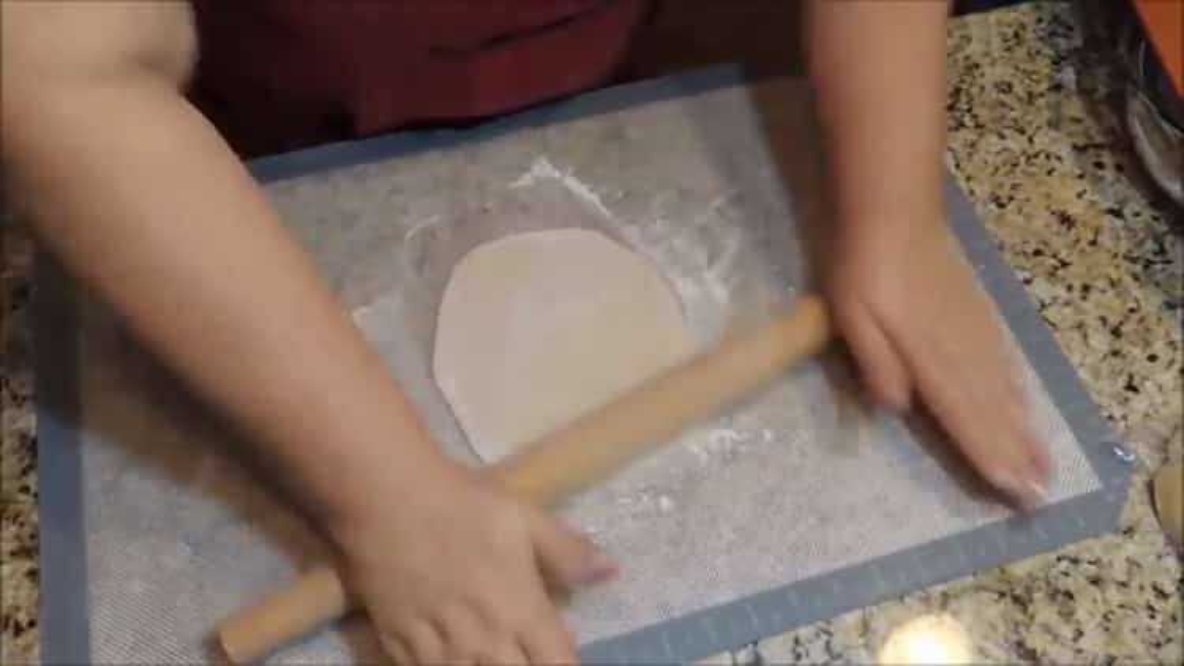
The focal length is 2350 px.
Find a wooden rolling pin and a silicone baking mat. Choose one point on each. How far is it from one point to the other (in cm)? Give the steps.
Wooden rolling pin: pixel (573, 458), depth ≈ 123.1 cm
Silicone baking mat: pixel (670, 510), depth ≈ 125.3 cm
Difference across the image ≈ 5.9 cm
Depth difference = 125.3 − 123.1 = 2.2 cm
Straight-line distance = √(difference across the image² + depth difference²) = √(5.9² + 2.2²) = 6.3 cm
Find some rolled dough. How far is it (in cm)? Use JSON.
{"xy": [550, 333], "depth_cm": 130.6}
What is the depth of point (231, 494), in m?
1.258
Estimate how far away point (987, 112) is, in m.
1.419
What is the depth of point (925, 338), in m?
1.269
